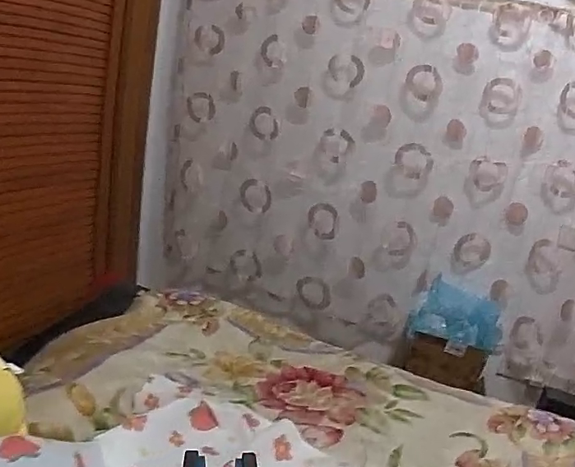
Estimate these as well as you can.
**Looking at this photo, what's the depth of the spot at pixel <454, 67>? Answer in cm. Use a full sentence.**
Along the camera's viewing axis, the spot at pixel <454, 67> is 188 centimeters out.

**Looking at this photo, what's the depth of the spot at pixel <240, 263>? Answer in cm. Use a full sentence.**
Along the camera's viewing axis, the spot at pixel <240, 263> is 230 centimeters out.

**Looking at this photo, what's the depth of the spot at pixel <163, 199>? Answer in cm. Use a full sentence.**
Along the camera's viewing axis, the spot at pixel <163, 199> is 238 centimeters out.

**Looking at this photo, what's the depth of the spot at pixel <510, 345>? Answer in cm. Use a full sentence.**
Along the camera's viewing axis, the spot at pixel <510, 345> is 192 centimeters out.

